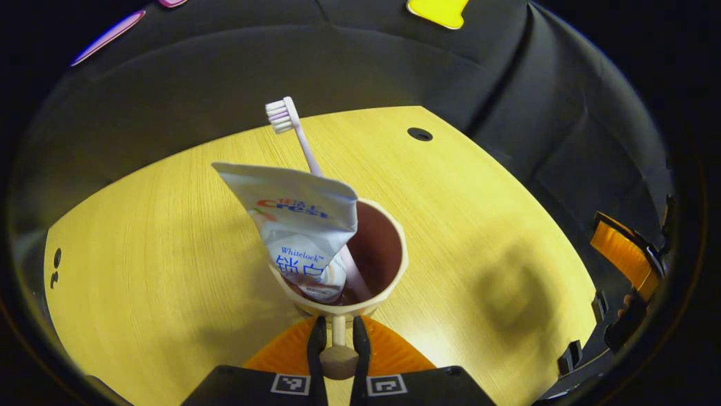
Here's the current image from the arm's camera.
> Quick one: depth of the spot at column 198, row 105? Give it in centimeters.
24.6 cm
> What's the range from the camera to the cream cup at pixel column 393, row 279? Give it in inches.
4.6 in
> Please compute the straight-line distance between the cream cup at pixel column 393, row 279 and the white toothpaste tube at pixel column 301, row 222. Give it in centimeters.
6.5 cm
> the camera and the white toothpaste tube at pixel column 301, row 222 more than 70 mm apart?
yes
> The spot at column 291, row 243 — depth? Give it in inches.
3.7 in
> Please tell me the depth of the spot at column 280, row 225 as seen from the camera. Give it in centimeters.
9.0 cm
